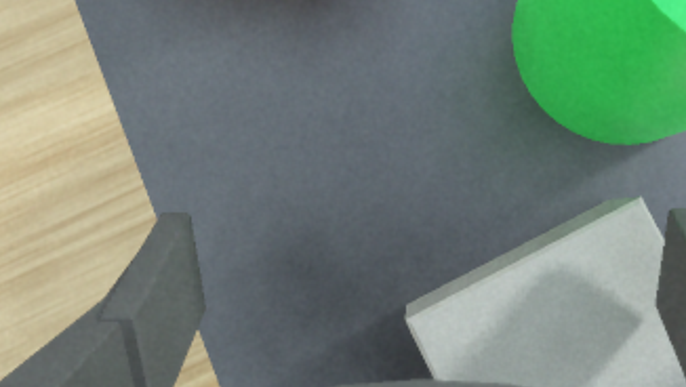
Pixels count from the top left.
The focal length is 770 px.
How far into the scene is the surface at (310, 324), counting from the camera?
18.3 centimetres
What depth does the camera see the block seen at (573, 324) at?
15.0 centimetres
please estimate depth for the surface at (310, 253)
18.3 centimetres
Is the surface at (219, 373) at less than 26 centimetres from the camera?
Yes
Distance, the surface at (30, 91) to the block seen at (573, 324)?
13.5 centimetres
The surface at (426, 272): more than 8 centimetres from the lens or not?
Yes
